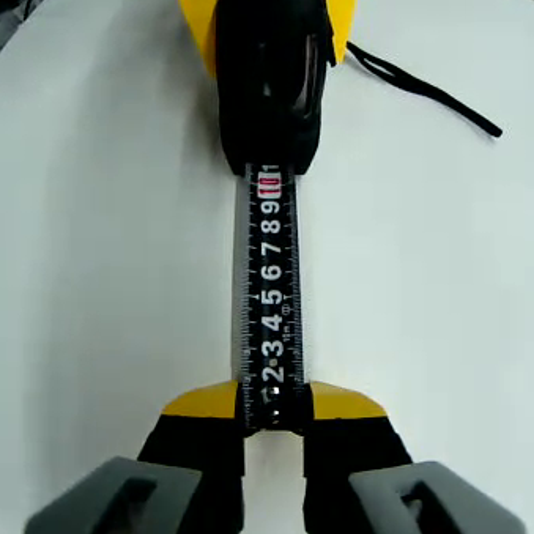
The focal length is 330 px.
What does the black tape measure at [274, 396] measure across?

2.2 centimetres

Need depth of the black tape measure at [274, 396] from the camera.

11.0 centimetres

